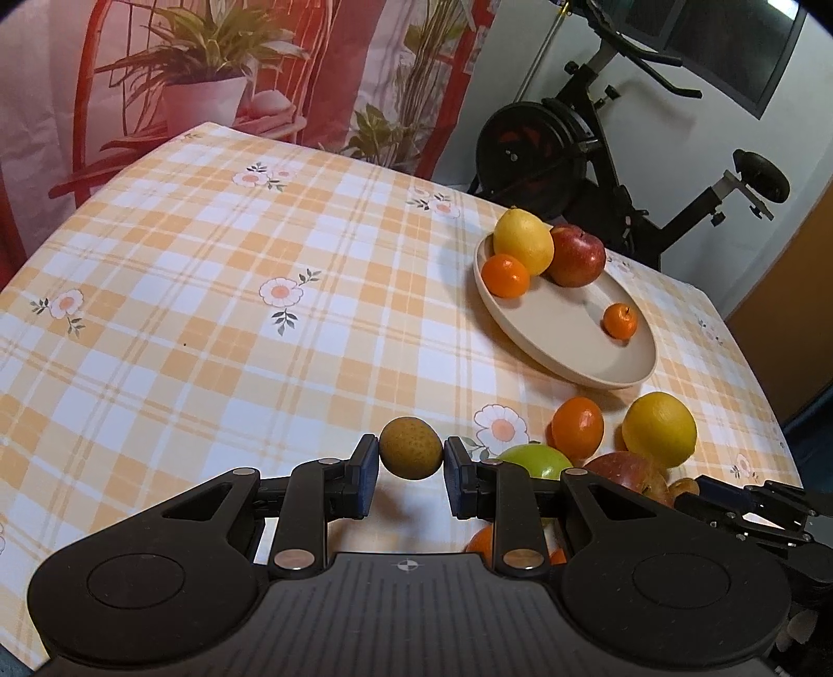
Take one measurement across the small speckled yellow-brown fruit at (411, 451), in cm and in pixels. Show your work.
Real size ≈ 2.6 cm
Opposite edges: (411, 416), (411, 480)
Size in the image = 480 - 416 = 64 px
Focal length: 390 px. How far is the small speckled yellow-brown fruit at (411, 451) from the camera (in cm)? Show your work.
Depth = focal length × real size / size in the image = 390 × 2.6 / 64 = 15.8 cm
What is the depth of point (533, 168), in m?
1.23
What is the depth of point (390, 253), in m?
0.33
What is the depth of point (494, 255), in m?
0.31
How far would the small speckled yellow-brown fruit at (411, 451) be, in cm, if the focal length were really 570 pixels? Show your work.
Depth = focal length × real size / size in the image = 570 × 2.6 / 64 = 23.2 cm
